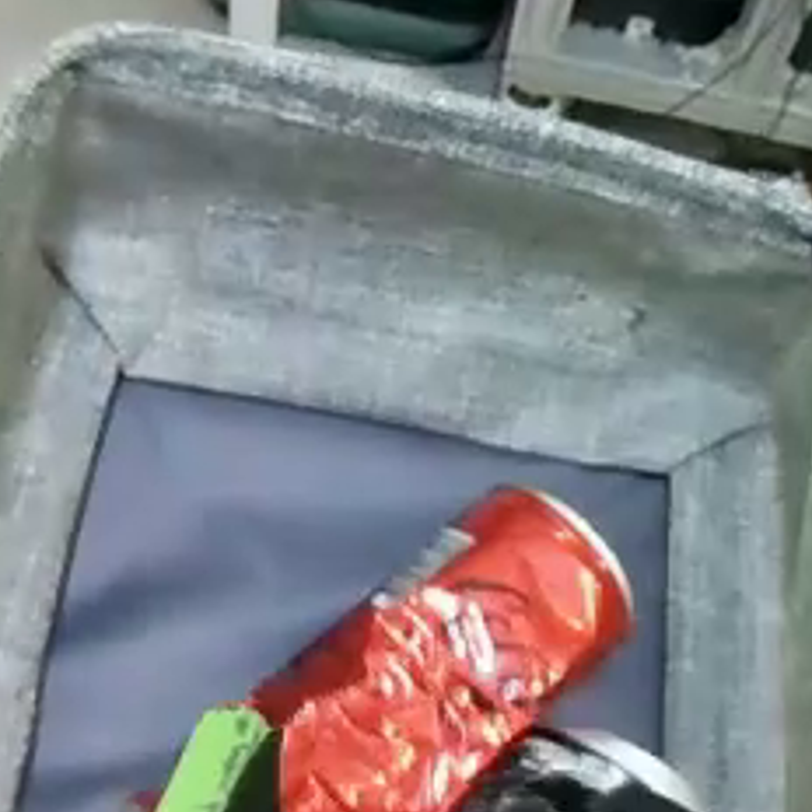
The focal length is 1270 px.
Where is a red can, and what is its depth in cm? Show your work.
Position in the image: (449, 663)
Opposite edges: (322, 642), (472, 783)
Apparent size = sqrt((472 - 322)^2 + (783 - 642)^2) = 206 px
Physical size ≈ 4.9 cm
Distance = focal length * physical size / apparent size = 1270 * 4.9 / 206 = 30.2 cm
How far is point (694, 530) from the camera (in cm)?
35.7
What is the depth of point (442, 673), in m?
0.291
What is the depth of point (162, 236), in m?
0.326
